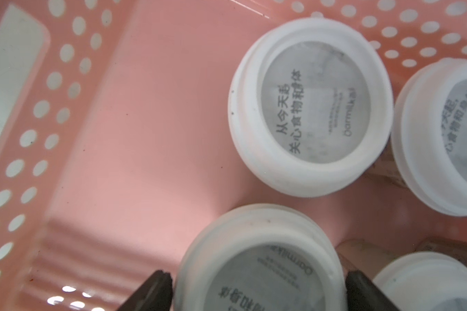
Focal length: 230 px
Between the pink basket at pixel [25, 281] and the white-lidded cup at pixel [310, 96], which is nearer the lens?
The white-lidded cup

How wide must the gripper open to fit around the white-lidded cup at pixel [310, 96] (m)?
0.069 m

